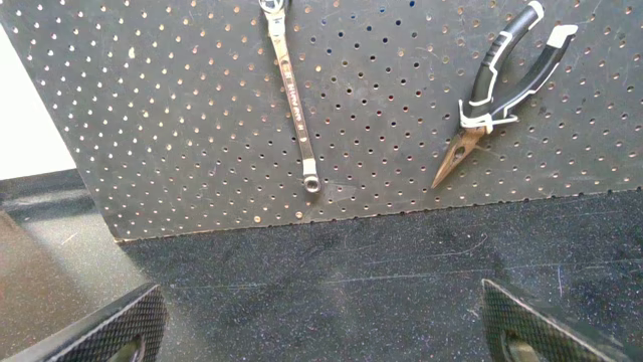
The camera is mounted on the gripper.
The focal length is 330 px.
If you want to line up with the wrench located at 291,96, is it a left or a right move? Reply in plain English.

Hmm, left.

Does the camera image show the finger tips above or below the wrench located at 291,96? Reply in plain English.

The finger tips appear below the wrench located at 291,96 in the camera image.

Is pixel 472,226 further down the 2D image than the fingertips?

No.

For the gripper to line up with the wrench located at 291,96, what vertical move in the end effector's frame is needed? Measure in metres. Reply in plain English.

Jog 0.008 m up.

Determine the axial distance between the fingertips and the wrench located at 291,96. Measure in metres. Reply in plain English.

That'd be 0.245 m.

